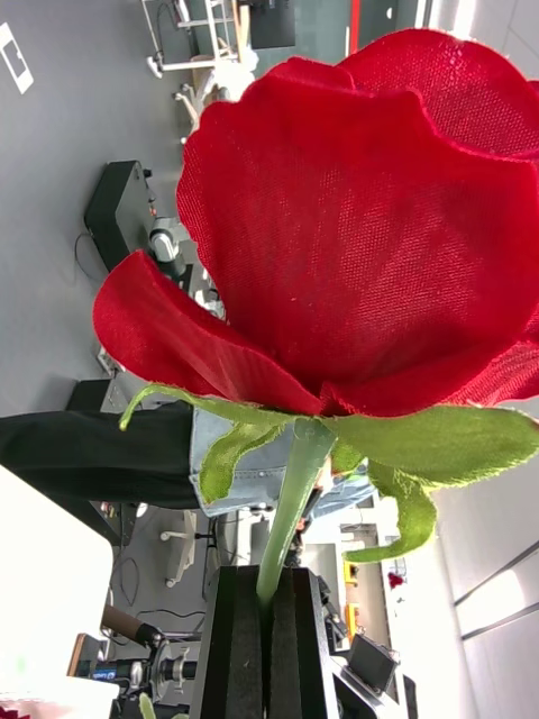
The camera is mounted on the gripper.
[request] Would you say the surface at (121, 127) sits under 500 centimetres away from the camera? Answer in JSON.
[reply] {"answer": true}
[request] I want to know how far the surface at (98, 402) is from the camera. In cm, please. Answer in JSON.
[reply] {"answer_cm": 209.5}
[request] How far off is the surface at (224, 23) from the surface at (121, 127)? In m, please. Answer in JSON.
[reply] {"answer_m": 1.821}
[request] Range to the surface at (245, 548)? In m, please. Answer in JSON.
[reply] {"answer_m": 2.707}
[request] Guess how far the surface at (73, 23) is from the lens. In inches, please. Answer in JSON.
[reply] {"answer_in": 89.7}
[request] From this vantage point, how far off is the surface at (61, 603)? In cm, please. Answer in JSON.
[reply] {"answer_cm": 69.9}
